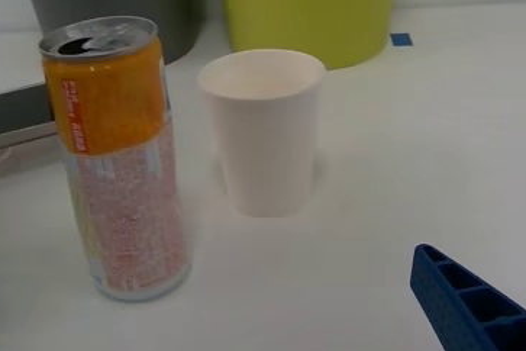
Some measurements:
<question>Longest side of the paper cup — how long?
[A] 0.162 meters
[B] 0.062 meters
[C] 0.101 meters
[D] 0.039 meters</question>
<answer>C</answer>
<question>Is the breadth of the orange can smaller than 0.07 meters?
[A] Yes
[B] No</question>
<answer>A</answer>
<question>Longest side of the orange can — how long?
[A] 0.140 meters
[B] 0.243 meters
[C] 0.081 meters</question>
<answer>A</answer>
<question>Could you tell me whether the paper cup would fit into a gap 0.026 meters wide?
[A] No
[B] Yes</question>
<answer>A</answer>
